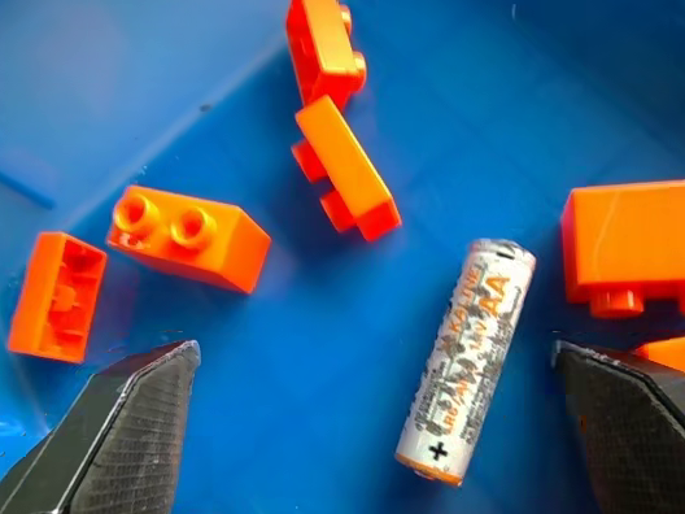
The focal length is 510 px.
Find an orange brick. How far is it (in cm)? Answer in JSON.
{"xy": [205, 240], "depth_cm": 11.7}
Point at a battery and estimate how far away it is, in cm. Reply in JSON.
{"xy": [439, 435], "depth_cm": 9.7}
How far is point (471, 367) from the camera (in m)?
0.099
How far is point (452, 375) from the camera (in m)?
0.100
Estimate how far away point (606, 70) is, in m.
0.121
